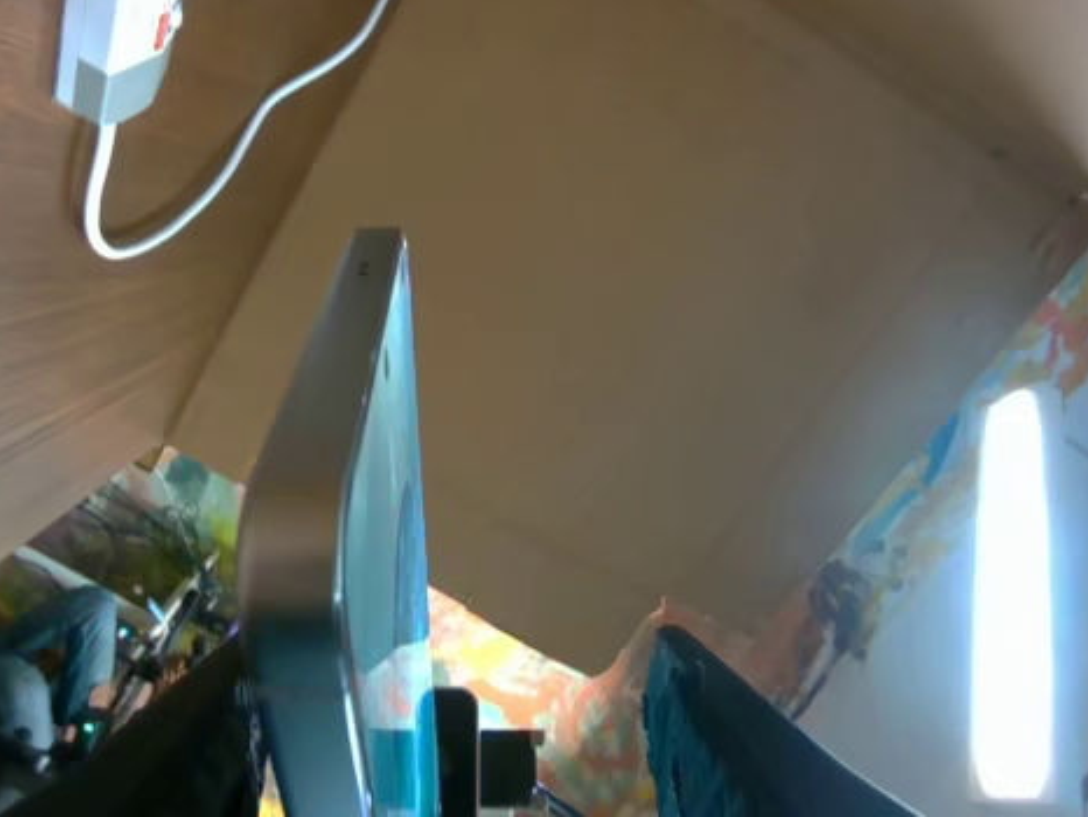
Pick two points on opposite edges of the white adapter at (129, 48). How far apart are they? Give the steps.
Actual size ≈ 5.1 cm
Edge pixels: (62, 41), (169, 53)
Apparent size = √((169 - 62)² + (53 - 41)²) = 108 px
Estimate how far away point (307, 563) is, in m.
0.061
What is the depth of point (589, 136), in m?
0.803
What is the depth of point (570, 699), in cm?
285.6
